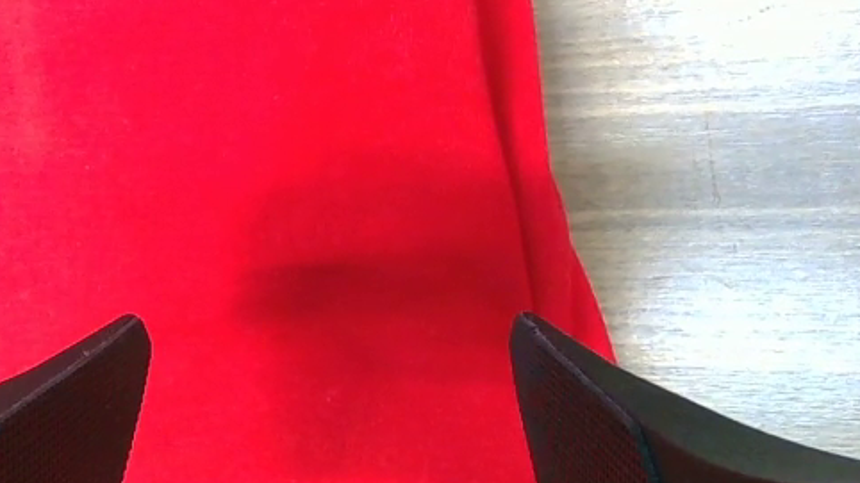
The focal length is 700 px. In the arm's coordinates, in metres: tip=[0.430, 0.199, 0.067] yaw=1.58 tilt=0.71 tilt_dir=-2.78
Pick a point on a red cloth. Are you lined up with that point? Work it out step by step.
Red cloth: pixel (223, 102)
Where the gripper would land if lowered vertically: (361, 293)
Gap right in the picture ≈ -0.036 m
Gap up in the picture ≈ 0.047 m
Picture right, in the arm's axes = (cos(yaw), sin(yaw)) = (cos(1.58), sin(1.58)) = (-0.009, 1.000)
Picture up, in the arm's axes = (-sin(yaw), cos(yaw)) = (-1.000, -0.009)
Move = gap right × picture right + gap up × picture up = -0.036 × (-0.009, 1.000) + 0.047 × (-1.000, -0.009) = (-0.047, -0.036) m
New position = tip + move = (0.430, 0.199) + (-0.047, -0.036) = (0.383, 0.163) m
Length of the move = √((-0.047)² + (-0.036)²) = 0.059 m
Lined up (within 0.02 m)? 0.059 ≥ 0.02, so no
